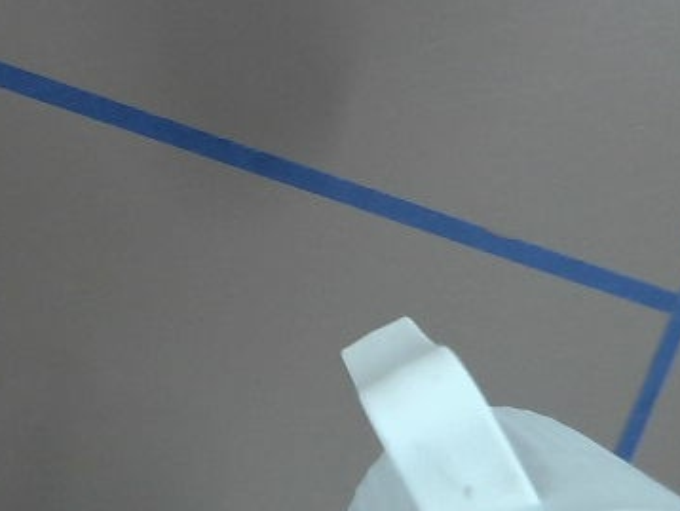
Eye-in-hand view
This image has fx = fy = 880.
Checking: how far is pixel (245, 418) from pixel (380, 181)?
(A) 120 millimeters
(B) 259 millimeters
(A) 120 millimeters
how far is pixel (25, 289) from pixel (432, 327) in real life
(A) 610 millimeters
(B) 328 millimeters
(C) 177 millimeters
(C) 177 millimeters
Pixel (141, 61) to pixel (280, 377), how far?
(A) 386 millimeters
(B) 239 millimeters
(C) 148 millimeters
(C) 148 millimeters
